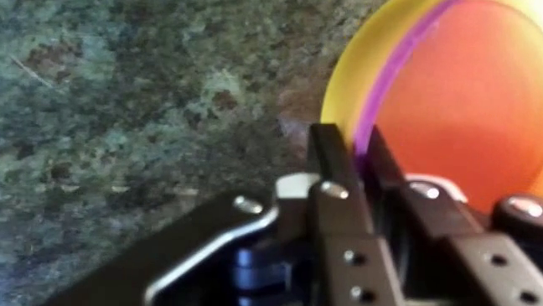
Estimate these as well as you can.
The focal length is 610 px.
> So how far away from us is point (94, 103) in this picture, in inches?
Somewhere near 9.7 inches.
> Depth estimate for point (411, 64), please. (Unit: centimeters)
20.5 centimeters, roughly.
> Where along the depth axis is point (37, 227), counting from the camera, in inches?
I'd estimate 10.2 inches.
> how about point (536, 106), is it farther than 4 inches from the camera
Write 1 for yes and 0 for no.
1
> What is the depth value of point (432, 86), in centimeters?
The camera is 21.0 centimeters from point (432, 86).
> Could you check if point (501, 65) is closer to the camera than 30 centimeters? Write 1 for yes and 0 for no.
1
